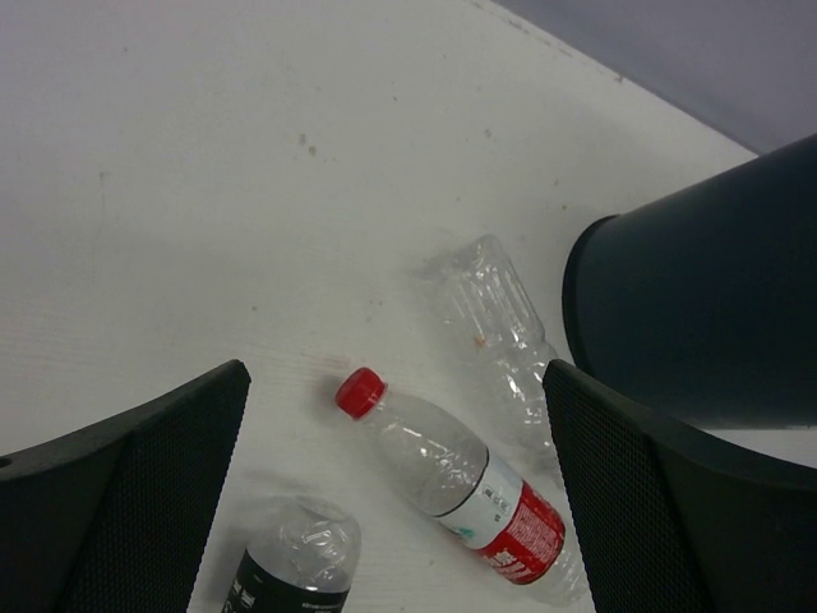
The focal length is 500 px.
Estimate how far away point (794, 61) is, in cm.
60.2
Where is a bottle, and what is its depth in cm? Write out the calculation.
Position in the image: (438, 462)
Endpoints: (436, 517), (493, 454)
Apparent span = √((493 - 436)² + (517 - 454)²) = 85 px
Physical span ≈ 5.6 cm
Depth = focal length × physical span / apparent span = 500 × 5.6 / 85 = 32.9 cm
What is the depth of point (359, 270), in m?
0.381
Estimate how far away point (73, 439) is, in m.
0.088
